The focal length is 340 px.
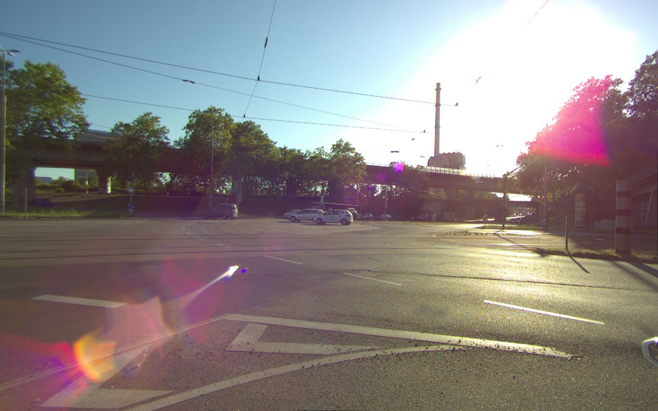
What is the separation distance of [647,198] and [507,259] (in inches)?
1749

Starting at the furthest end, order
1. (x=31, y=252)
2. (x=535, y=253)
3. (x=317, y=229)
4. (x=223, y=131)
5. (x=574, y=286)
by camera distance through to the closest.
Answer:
(x=223, y=131) → (x=317, y=229) → (x=535, y=253) → (x=31, y=252) → (x=574, y=286)

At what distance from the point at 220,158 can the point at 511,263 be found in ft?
178

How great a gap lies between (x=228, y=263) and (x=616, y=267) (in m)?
9.91

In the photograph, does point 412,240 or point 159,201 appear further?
point 159,201

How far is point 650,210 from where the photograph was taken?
133ft

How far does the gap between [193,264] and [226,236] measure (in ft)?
21.7

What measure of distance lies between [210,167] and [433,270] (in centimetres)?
5432

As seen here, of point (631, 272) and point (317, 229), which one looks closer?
point (631, 272)

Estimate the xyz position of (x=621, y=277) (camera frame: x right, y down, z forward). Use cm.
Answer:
(651, 151, 759)

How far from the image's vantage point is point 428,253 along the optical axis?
10.5 meters

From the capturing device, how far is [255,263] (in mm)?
8120

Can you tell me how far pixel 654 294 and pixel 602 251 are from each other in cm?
602

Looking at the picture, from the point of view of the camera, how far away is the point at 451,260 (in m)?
9.20

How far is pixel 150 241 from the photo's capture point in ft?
39.0

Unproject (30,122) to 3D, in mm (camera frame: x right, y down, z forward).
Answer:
(-32954, -8995, 36938)

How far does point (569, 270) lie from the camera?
26.4 ft

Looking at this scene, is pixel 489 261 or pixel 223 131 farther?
pixel 223 131

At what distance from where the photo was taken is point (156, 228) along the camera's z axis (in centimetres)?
1809

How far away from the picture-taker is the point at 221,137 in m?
56.5

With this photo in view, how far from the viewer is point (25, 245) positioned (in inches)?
405

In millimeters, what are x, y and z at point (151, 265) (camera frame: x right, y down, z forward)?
(-3906, 1209, 7328)

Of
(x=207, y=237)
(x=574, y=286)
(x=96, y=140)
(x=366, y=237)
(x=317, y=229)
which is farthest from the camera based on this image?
(x=96, y=140)
